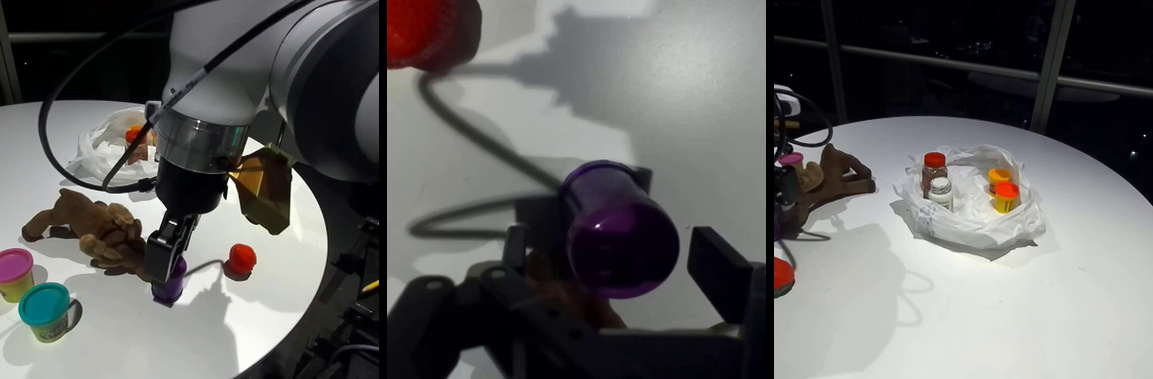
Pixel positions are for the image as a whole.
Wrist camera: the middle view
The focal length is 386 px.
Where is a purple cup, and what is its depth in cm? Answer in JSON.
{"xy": [621, 247], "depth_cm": 15.5}
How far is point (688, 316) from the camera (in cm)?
24.2
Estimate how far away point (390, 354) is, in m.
0.086
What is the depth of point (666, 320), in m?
0.243
